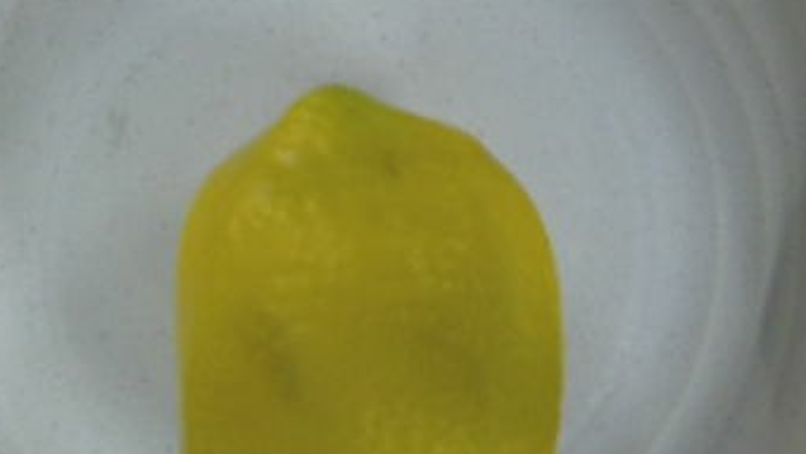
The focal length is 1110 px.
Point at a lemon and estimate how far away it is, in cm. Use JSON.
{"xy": [369, 300], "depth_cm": 15.0}
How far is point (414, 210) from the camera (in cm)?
15.4
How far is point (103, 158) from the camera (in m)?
0.205
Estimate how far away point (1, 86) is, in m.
0.200
